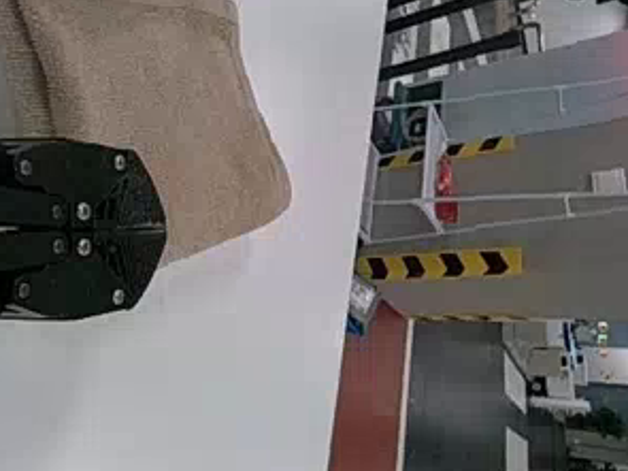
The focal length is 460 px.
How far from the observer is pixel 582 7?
7.59m

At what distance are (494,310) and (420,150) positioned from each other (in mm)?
965

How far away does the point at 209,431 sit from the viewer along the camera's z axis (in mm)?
342

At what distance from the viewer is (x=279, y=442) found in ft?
1.34

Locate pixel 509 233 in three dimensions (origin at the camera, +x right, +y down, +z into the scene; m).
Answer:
(0.875, -0.010, 2.051)

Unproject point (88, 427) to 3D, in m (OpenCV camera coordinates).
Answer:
(-0.128, 0.108, 0.263)

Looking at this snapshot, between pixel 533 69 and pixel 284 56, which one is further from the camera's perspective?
pixel 533 69

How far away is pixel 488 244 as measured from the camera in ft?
6.83

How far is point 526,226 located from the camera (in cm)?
202.2

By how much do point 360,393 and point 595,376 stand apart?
35.547ft

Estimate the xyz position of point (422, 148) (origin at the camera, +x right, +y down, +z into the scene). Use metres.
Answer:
(0.586, -0.472, 2.479)

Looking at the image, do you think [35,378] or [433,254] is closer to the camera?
[35,378]

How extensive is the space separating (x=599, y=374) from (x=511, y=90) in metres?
10.92

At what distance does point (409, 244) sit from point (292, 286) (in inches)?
74.06

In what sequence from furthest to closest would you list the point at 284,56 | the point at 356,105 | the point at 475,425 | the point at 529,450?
the point at 529,450, the point at 475,425, the point at 356,105, the point at 284,56

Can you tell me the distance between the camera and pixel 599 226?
73.67 inches

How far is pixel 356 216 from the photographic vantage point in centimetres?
56.6

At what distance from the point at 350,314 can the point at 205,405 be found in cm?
182.7

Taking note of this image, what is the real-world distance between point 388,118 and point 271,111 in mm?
2355

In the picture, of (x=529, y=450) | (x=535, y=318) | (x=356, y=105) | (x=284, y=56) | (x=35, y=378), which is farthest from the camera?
(x=529, y=450)

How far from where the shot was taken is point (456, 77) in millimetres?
2673

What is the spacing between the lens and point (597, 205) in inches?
75.40
